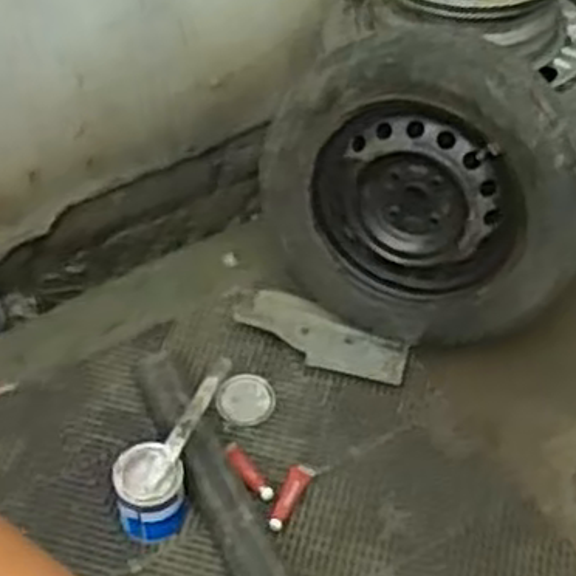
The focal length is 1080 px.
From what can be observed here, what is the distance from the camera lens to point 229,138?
2.216 meters

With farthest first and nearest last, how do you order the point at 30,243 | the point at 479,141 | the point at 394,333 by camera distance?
1. the point at 30,243
2. the point at 394,333
3. the point at 479,141

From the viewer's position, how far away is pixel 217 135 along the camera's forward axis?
2.190 metres

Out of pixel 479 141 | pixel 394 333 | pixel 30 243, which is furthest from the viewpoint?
pixel 30 243

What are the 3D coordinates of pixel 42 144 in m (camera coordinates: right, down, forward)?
(-0.448, -0.261, 1.953)

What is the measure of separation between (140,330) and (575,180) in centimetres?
80.9

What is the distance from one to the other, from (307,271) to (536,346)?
42.9 cm

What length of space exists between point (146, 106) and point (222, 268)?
344 mm

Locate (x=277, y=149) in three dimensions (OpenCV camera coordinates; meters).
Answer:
(-0.017, -0.238, 1.839)

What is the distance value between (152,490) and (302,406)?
1.081ft

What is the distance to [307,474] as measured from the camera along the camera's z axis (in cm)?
178.0

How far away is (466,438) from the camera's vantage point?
1821 mm

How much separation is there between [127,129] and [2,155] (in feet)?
0.861

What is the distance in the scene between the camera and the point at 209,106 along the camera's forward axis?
6.970ft

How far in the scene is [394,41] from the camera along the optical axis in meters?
1.683

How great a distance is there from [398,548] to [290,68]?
3.183ft

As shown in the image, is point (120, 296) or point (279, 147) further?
point (120, 296)

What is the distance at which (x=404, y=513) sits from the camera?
1.746 metres

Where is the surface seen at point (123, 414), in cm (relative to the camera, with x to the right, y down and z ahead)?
(-28.0, 21.3, 185.1)

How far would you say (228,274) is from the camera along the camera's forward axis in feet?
6.716

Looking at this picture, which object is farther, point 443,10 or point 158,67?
point 158,67

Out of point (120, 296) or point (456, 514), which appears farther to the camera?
point (120, 296)

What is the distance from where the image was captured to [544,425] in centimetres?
184.7
